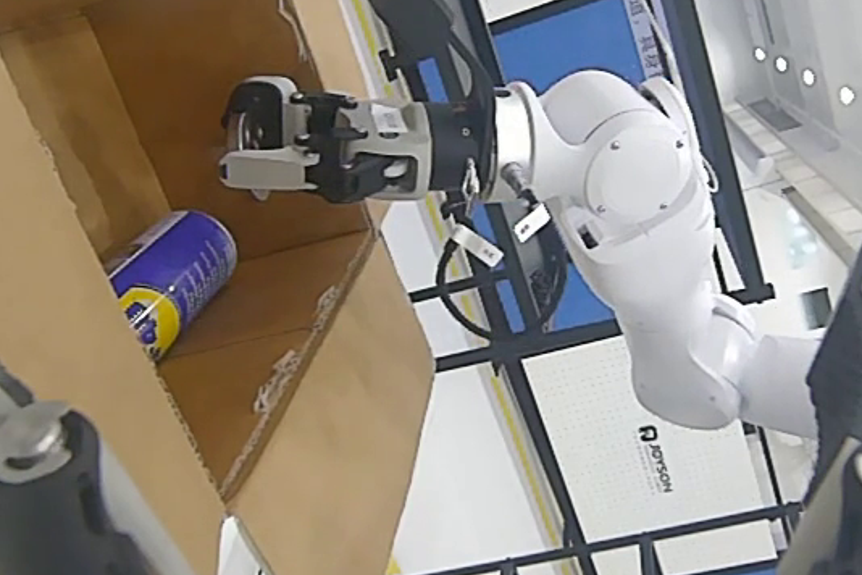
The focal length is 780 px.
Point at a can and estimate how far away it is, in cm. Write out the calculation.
Position in the image: (181, 260)
Edge pixels: (135, 242), (204, 306)
Span in pixels = sqrt((204 - 135)**2 + (306 - 242)**2) = 94 px
Physical span ~ 5.8 cm
Distance from the camera = focal length * physical span / span in pixels = 780 * 5.8 / 94 = 48.1 cm
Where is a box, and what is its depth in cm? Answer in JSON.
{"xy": [267, 409], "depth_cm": 38.9}
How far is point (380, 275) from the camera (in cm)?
57.1
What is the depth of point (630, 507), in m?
3.73
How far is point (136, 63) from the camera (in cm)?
56.2
